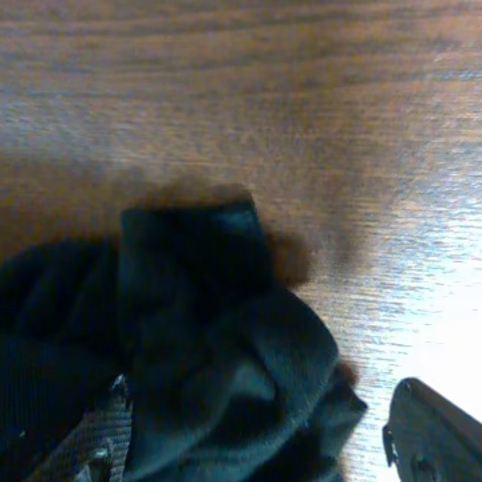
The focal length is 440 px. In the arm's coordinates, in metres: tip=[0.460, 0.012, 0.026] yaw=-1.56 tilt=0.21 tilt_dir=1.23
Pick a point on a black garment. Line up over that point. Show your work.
Black garment: at (164, 308)
Going straight down, the gripper lands at: (273, 351)
Gap right in the image ≈ -0.032 m
Gap up in the image ≈ 0.005 m
Image right, in the arm's axes = (cos(yaw), sin(yaw)) = (cos(-1.56), sin(-1.56)) = (0.011, -1.000)
Image up, in the arm's axes = (-sin(yaw), cos(yaw)) = (1.000, 0.011)
Move = gap right × image right + gap up × image up = -0.032 × (0.011, -1.000) + 0.005 × (1.000, 0.011) = (0.005, 0.032) m
Goal = tip + move = (0.460, 0.012) + (0.005, 0.032) = (0.465, 0.044) m
Length of the move = √(0.005² + 0.032²) = 0.032 m
Lined up to begin with (within 0.02 m)? 0.032 ≥ 0.02, so no
